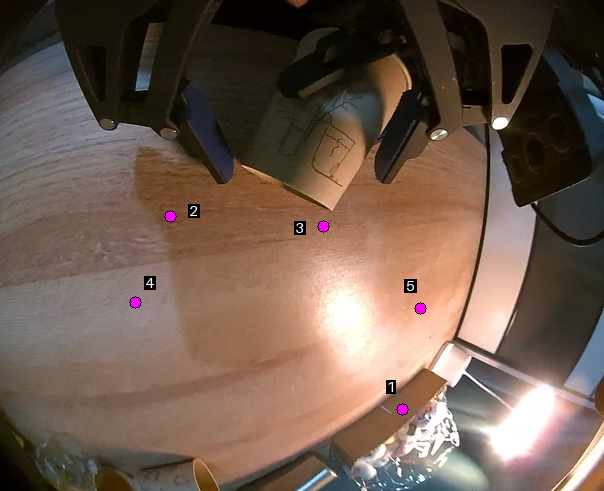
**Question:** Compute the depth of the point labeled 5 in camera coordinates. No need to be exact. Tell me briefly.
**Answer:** 30 cm or so.

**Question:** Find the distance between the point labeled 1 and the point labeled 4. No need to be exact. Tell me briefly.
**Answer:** About 42 cm, straight-line.

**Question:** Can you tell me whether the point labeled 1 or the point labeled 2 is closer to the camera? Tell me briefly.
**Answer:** That would be the point labeled 2.

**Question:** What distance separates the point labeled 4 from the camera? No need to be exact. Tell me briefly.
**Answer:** The depth is 11 cm.

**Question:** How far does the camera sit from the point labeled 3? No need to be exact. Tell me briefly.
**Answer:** Roughly 17 cm from the viewpoint.

